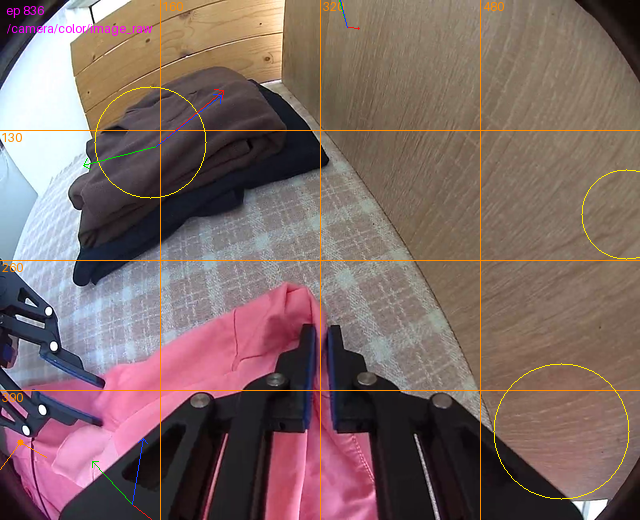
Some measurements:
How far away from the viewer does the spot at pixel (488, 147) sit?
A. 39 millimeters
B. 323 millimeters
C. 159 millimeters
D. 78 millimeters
D. 78 millimeters
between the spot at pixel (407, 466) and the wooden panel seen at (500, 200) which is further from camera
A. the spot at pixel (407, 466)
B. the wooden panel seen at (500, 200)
B. the wooden panel seen at (500, 200)
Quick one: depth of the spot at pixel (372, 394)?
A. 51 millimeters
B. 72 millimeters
B. 72 millimeters
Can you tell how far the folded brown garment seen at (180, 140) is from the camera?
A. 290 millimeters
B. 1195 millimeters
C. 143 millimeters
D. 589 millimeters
C. 143 millimeters
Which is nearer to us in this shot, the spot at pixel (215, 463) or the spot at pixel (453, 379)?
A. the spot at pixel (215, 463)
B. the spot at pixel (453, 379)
A. the spot at pixel (215, 463)
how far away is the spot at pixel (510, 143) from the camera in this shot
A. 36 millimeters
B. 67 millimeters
B. 67 millimeters
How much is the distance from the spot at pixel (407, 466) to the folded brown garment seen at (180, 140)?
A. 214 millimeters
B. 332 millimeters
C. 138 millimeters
A. 214 millimeters
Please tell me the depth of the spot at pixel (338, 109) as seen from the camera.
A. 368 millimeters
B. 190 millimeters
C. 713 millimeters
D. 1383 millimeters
B. 190 millimeters
